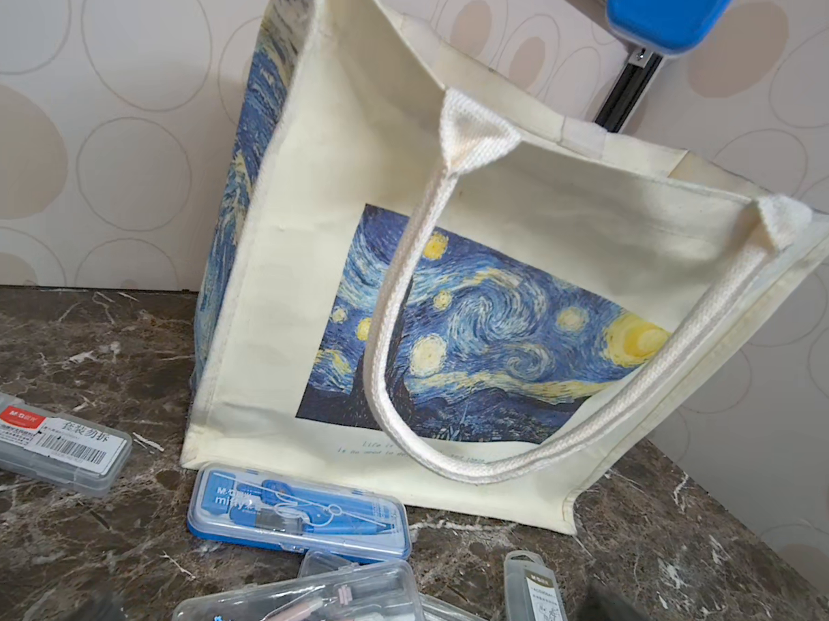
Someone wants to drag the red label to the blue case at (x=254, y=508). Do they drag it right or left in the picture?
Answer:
Right.
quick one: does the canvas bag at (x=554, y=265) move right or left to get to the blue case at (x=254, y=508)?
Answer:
Left.
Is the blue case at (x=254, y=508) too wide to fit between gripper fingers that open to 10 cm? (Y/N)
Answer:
N.
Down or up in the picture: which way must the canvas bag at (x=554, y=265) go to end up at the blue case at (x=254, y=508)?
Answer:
Down.
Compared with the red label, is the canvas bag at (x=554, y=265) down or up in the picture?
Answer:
Up.
